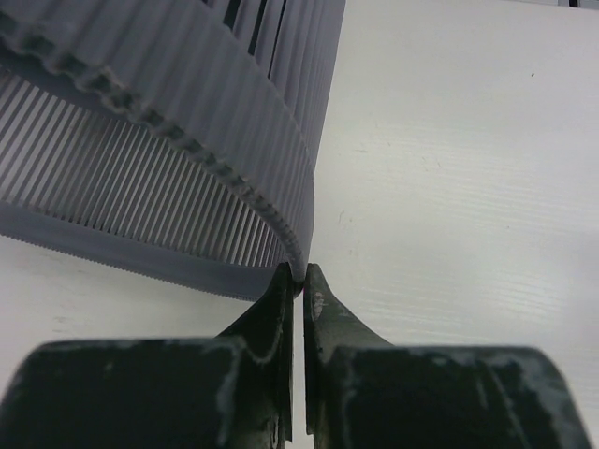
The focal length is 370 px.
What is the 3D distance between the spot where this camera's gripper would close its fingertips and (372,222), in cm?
11.6

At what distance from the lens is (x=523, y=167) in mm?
266

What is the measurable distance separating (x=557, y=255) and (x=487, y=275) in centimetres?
5.3

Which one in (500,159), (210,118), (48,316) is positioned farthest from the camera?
(500,159)

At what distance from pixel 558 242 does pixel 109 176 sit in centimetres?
30.7

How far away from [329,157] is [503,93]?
5.83 inches

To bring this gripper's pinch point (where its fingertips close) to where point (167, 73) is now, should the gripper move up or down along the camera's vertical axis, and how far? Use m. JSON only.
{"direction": "up", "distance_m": 0.045}

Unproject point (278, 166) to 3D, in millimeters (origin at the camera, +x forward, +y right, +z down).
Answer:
(88, -7, -14)

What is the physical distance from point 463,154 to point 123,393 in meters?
0.28

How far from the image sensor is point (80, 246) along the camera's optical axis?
0.23 meters

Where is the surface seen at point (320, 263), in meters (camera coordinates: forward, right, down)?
(0.245, 0.010, 0.026)

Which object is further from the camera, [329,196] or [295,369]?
[329,196]

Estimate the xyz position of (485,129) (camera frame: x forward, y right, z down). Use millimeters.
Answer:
(274, 136, -71)

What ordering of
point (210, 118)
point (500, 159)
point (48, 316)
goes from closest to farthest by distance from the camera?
1. point (210, 118)
2. point (48, 316)
3. point (500, 159)

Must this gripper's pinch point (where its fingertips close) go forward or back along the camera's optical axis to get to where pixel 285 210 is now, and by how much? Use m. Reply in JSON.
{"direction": "back", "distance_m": 0.055}

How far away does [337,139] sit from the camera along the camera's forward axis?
0.880 feet

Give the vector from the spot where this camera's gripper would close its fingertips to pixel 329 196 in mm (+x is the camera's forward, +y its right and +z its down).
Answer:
(108, 20, -38)

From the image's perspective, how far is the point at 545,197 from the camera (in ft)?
0.85

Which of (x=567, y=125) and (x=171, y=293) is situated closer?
(x=171, y=293)

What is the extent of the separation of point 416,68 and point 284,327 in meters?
0.26

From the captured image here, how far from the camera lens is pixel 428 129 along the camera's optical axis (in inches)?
10.72

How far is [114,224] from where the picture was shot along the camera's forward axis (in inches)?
9.12

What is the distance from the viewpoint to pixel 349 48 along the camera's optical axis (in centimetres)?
28.9

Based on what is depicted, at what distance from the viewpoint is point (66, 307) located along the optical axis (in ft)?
0.77

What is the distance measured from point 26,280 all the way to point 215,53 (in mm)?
246

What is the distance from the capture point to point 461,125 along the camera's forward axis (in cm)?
27.4

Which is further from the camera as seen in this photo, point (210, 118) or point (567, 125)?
point (567, 125)
